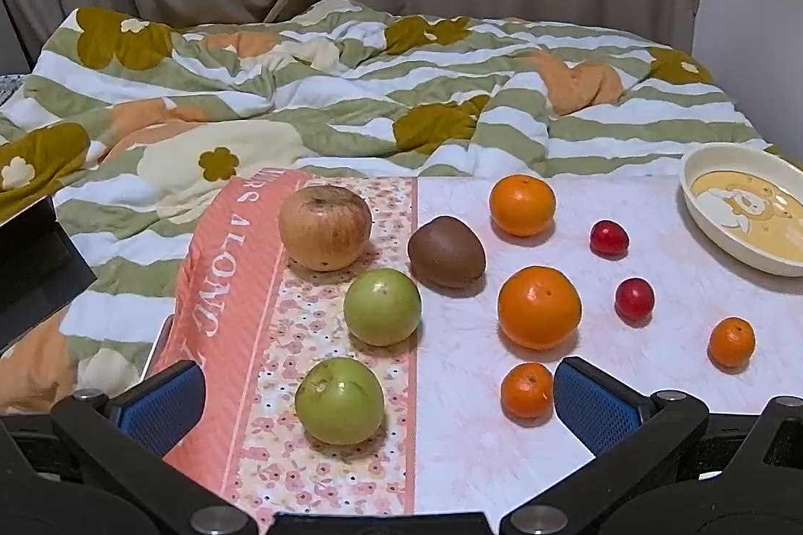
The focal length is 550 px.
If I want to set a napkin beside the green apple near [338, 395] on the side away from the red apple near [609, 238], which side of the green apple near [338, 395] is that in the image, left or right?
Left.
To slide the red apple near [609, 238] toward the centre of the photo, which side of it should I push, left or right?
Right.
If you pan a magnifier downward starting at the photo's top edge, which of the green apple near [338, 395] or the red apple near [609, 238] does it pass over first?
The red apple.
